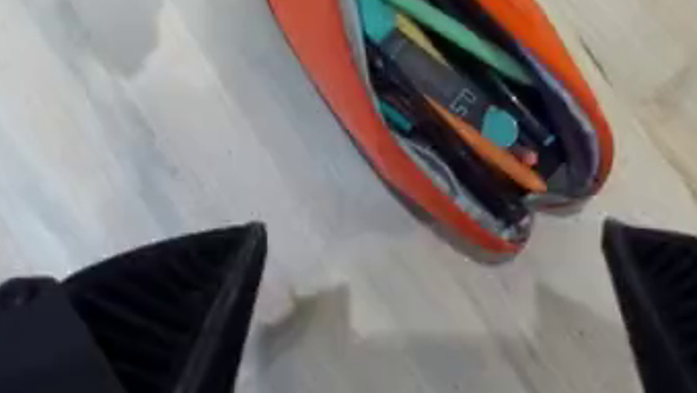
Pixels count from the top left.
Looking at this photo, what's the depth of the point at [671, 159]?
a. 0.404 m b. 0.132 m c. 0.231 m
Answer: a.
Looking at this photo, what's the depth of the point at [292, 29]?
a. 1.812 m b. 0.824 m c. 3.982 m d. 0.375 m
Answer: d.
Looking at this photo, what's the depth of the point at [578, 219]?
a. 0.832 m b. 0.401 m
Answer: b.
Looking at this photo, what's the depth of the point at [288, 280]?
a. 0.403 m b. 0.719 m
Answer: a.
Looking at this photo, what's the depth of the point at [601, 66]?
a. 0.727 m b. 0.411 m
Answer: b.
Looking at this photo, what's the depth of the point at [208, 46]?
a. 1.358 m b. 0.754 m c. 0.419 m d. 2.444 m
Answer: c.
